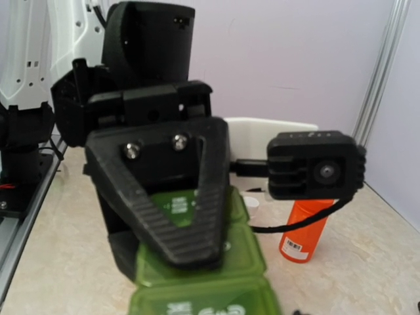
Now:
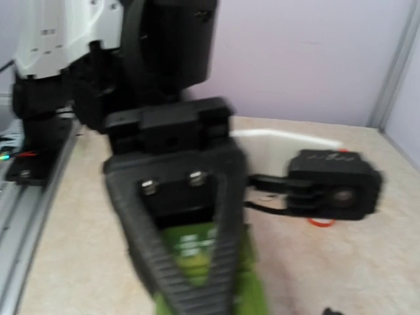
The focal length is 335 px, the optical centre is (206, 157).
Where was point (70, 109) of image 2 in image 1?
[50, 144]
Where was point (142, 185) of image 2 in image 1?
moved
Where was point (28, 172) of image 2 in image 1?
[5, 203]
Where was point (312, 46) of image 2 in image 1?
[288, 92]
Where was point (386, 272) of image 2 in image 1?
[365, 305]
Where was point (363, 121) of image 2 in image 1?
hidden
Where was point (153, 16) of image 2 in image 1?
moved
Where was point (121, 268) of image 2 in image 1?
[98, 300]
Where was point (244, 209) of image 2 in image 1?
moved
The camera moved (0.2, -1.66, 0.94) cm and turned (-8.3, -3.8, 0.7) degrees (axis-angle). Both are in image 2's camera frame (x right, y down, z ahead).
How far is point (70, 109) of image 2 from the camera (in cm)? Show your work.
Same point in image 1: (50, 144)
Lens distortion: too large to triangulate
Estimated depth ≈ 63.7 cm
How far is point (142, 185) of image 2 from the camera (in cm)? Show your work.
Same point in image 1: it moved, so can't triangulate
Estimated depth ≈ 14.0 cm
